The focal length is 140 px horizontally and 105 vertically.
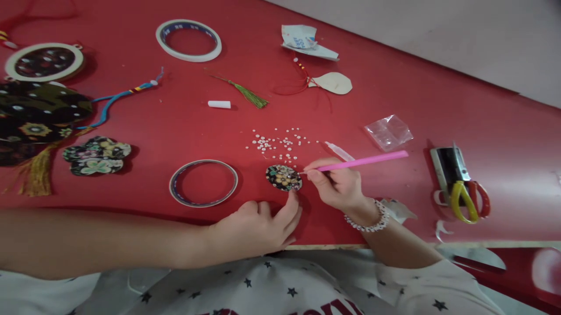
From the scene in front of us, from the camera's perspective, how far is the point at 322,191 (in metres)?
0.18

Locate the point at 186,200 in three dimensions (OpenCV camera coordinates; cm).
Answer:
(-12.0, 7.8, 18.8)

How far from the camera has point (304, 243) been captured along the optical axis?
8.60 inches

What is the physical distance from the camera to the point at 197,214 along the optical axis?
18.9 centimetres

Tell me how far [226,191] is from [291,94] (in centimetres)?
24.7

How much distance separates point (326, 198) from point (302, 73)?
0.30 meters

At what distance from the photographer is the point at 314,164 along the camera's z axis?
0.18 meters

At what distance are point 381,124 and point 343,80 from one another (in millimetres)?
146

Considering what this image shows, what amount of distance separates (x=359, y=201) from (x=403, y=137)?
0.768ft

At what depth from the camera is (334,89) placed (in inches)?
10.91

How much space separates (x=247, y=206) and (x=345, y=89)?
337mm

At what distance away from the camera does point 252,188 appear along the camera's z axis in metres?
0.21

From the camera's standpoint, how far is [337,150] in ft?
0.82

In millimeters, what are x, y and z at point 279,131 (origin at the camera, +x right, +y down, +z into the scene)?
(9, -58, 235)

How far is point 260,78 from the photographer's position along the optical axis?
24.0 cm

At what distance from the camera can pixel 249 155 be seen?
216 millimetres

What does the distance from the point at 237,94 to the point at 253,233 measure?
26.0 centimetres

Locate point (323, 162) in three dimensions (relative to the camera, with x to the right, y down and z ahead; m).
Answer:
(0.062, 0.009, 0.176)
